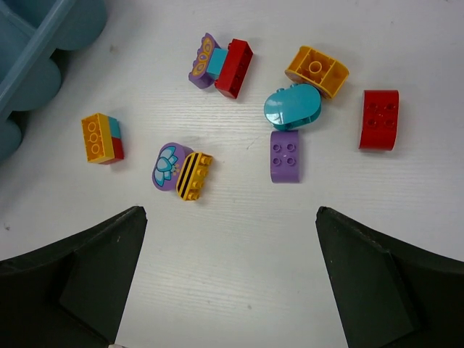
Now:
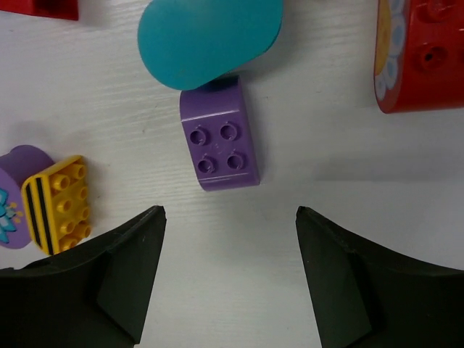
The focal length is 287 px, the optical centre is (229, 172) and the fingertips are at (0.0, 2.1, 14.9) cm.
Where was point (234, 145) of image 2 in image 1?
[291, 154]
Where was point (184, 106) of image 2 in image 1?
[273, 136]
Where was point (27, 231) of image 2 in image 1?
[175, 181]
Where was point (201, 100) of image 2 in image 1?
[281, 134]
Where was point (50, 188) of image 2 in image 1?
[199, 160]
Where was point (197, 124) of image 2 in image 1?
[277, 142]
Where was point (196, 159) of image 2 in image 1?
[273, 157]
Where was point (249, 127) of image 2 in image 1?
[299, 149]
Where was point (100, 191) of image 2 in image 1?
[213, 175]
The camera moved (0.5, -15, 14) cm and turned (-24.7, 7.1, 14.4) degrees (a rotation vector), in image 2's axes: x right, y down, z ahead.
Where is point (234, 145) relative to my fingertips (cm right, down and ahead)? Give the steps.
In image 1: (291, 154)
Lens distortion: small
Corrected for the turn = (291, 154) rotated by (24.7, -7.1, -14.4) degrees = (236, 7)
Parallax in y = 7 − 145 = -138 px
Pixels from centre = 7 − 172 = -165 px
Depth = (focal length × move down − pixels from centre × move ahead) / parallax = (287 × (-15) − (-165) × 14) / (-138) = (-4305 − (-2310)) / (-138) = -1995 / (-138) = 14.5 cm
Right of the camera = (x − centre x) × depth / focal length = (234 − 229) × 14.5 / 287 = 0.3 cm
Down from the camera = (y − centre y) × depth / focal length = (145 − 172) × 14.5 / 287 = -1.4 cm
Offset = (right, down, depth) − fingertips = (0.3, -1.4, 14.5) − (0.0, 2.1, 14.9) = (0.3, -3.5, -0.4) cm
Would the fingertips close on that exact spot? no
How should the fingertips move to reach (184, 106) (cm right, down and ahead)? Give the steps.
In image 1: (273, 136)
Lens distortion: small
Corrected for the turn = (273, 136) rotated by (24.7, -7.1, -14.4) degrees = (212, -11)
Parallax in y = -11 − 106 = -117 px
Pixels from centre = -11 − 172 = -183 px
Depth = (focal length × move down − pixels from centre × move ahead) / parallax = (287 × (-15) − (-183) × 14) / (-117) = (-4305 − (-2562)) / (-117) = -1743 / (-117) = 14.9 cm
Right of the camera = (x − centre x) × depth / focal length = (184 − 229) × 14.9 / 287 = -2.3 cm
Down from the camera = (y − centre y) × depth / focal length = (106 − 172) × 14.9 / 287 = -3.4 cm
Offset = (right, down, depth) − fingertips = (-2.3, -3.4, 14.9) − (0.0, 2.1, 14.9) = (-2.3, -5.5, 0.0) cm
Would the fingertips close on that exact spot? no
